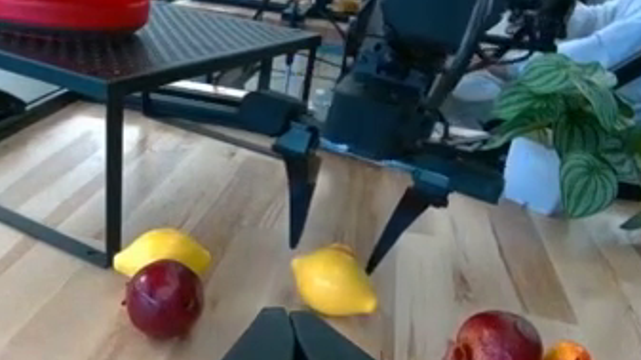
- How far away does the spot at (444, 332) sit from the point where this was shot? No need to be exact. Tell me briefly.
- From where the picture was taken, the spot at (444, 332) is about 43 cm away.
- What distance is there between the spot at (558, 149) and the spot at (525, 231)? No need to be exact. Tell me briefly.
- Going straight from the spot at (558, 149) to the spot at (525, 231) covers 8 cm.
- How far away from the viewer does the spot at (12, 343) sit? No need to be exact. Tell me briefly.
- In this image, the depth of the spot at (12, 343) is roughly 33 cm.
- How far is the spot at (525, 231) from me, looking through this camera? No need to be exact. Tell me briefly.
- The spot at (525, 231) sits 63 cm from the camera.
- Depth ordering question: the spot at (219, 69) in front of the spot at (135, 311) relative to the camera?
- No
